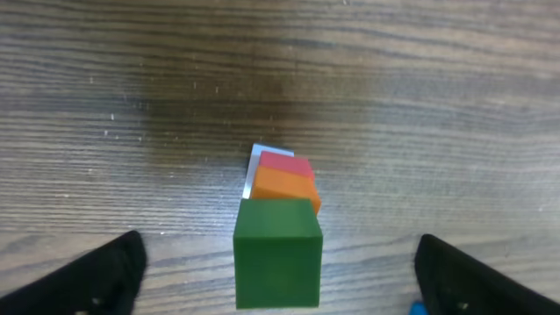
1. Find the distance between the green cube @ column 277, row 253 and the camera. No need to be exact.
Maybe 9 centimeters.
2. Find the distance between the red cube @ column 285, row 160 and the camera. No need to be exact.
Maybe 15 centimeters.
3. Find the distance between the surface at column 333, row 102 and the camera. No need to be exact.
Maybe 18 centimeters.
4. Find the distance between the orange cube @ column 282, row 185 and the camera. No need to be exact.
Maybe 12 centimeters.
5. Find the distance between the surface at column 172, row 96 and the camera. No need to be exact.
Maybe 17 centimeters.
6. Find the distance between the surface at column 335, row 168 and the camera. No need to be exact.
Maybe 19 centimeters.
